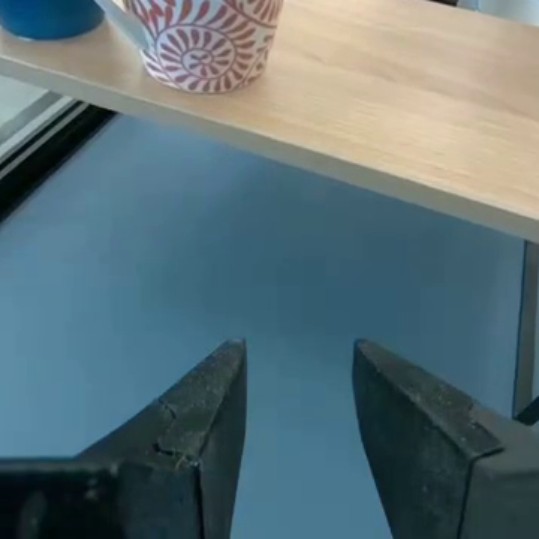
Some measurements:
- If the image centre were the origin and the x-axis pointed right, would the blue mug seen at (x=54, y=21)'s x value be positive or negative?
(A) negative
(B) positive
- A
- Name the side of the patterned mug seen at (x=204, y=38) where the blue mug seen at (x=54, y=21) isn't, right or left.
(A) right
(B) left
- A
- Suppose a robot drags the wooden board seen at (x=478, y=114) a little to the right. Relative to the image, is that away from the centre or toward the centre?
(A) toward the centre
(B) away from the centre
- B
